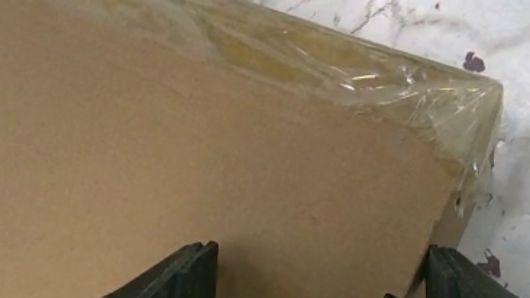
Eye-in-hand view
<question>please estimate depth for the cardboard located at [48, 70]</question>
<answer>17.9 cm</answer>
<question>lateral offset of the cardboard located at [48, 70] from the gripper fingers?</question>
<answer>8.7 cm to the left</answer>
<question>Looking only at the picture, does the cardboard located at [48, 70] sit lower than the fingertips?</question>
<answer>no</answer>
